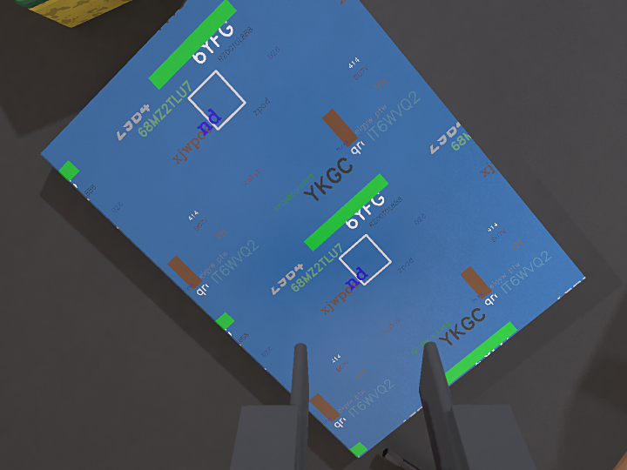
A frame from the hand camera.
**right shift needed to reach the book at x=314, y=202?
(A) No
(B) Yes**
A

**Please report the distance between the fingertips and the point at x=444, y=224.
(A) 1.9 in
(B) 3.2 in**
B

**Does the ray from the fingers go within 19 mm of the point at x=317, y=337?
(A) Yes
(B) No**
B

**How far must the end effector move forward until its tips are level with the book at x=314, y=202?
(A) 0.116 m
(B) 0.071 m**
B

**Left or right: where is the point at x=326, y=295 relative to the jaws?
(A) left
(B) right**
A

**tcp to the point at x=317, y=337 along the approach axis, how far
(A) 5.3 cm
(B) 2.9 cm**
A

